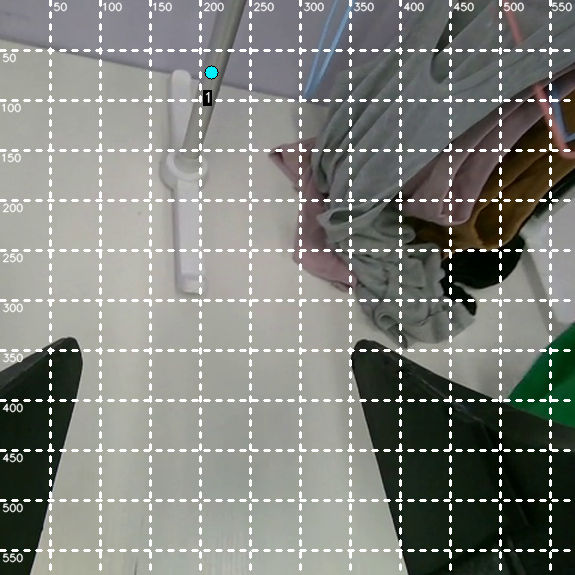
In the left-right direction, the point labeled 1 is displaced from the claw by 1.7 cm to the left.
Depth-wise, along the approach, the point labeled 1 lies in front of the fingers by 40.1 cm.
